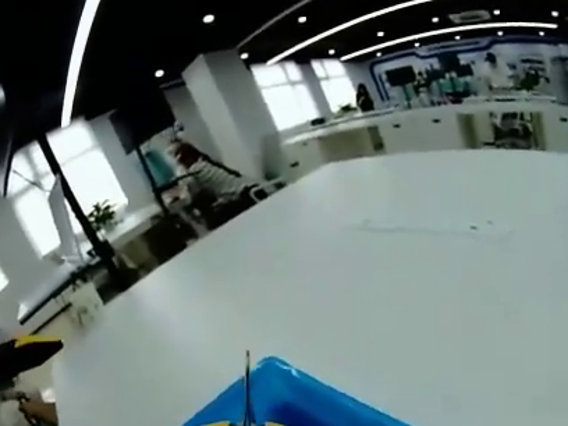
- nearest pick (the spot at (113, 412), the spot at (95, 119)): The spot at (113, 412).
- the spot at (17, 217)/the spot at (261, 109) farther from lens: The spot at (261, 109).
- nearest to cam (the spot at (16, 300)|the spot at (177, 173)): The spot at (177, 173).
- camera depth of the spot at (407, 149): 247 cm.
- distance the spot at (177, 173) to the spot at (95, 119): 290 cm.
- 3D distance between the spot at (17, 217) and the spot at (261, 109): 373 cm.
